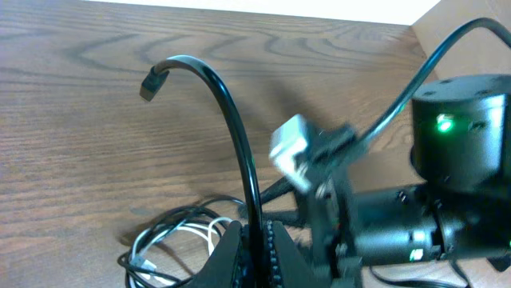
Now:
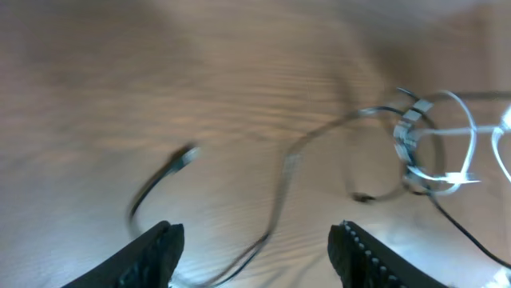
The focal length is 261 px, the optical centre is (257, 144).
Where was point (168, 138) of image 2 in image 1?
[32, 232]
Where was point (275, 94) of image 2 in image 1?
[164, 163]
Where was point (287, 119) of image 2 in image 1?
[182, 185]
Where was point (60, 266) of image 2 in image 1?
out of view
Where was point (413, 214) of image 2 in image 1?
hidden
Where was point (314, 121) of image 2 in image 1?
[217, 180]
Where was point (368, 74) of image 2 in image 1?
[280, 121]
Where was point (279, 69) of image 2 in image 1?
[167, 138]
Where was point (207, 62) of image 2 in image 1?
[80, 149]
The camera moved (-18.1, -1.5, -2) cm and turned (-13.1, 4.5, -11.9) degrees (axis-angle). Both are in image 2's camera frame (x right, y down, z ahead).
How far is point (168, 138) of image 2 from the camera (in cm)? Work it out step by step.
In image 1: (32, 232)
Lens distortion: small
Corrected for the turn = (32, 232) rotated by (13.1, -4.5, 11.9) degrees = (-7, 122)
Parallax in x = -7 − 168 = -175 px
Pixels from centre = -7 − 257 = -264 px
Depth = (focal length × move right − pixels from centre × move ahead) ÷ parallax = (261 × (-18.1) − (-264) × (-2)) ÷ (-175) = (-4724.1 − 528) ÷ (-175) = -5252.1 ÷ (-175) = 30.0 cm
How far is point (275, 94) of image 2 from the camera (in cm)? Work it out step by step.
In image 1: (164, 163)
Lens distortion: small
Corrected for the turn = (164, 163) rotated by (13.1, -4.5, 11.9) degrees = (143, 80)
Parallax in x = 143 − 275 = -132 px
Pixels from centre = 143 − 257 = -114 px
Depth = (focal length × move right − pixels from centre × move ahead) ÷ parallax = (261 × (-18.1) − (-114) × (-2)) ÷ (-132) = (-4724.1 − 228) ÷ (-132) = -4952.1 ÷ (-132) = 37.5 cm
